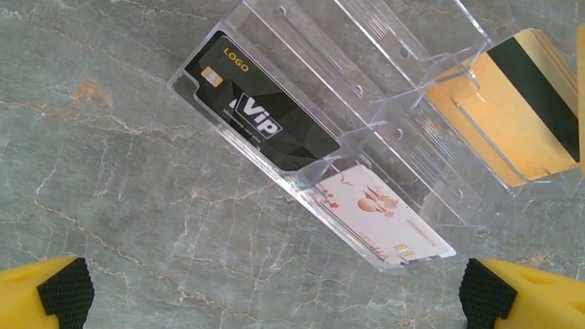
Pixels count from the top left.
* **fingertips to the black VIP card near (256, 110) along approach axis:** 12 centimeters.
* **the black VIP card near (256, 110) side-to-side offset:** Left 1 centimeter.
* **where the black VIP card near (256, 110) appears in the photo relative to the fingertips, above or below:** Above.
